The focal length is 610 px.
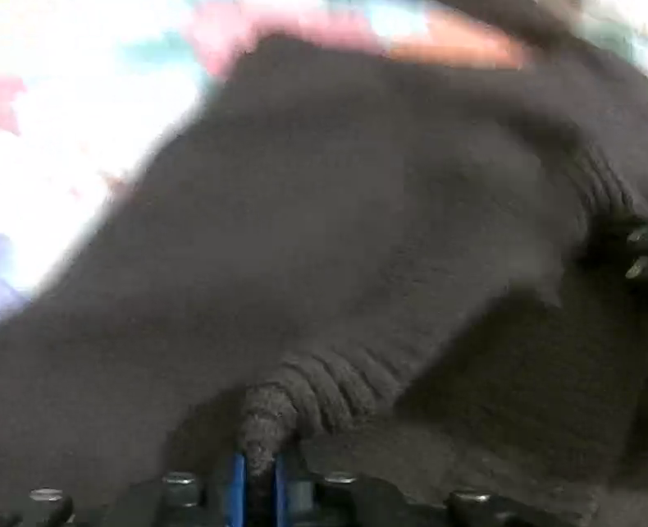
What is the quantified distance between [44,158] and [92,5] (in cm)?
24.8

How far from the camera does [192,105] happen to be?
0.37 m

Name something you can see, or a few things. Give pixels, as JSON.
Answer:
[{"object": "dark brown knit sweater", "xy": [329, 260]}]

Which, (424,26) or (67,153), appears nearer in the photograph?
(67,153)

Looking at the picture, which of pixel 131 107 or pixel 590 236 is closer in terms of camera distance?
pixel 590 236

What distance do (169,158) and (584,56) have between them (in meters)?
0.38

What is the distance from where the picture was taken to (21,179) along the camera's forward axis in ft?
0.99

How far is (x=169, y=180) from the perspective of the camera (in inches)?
10.59

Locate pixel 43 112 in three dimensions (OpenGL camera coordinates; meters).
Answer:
(-0.172, 0.097, -0.349)

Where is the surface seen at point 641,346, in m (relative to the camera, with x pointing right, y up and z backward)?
(0.135, -0.032, -0.233)

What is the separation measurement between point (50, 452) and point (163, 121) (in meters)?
0.23

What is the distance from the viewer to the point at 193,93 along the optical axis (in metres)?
0.38

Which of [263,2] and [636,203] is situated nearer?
[636,203]

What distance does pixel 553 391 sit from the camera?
214 mm

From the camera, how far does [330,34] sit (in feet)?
1.57

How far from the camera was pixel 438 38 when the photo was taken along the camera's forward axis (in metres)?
0.49

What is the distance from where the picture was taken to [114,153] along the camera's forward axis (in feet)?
1.06

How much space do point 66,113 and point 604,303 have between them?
0.32 m
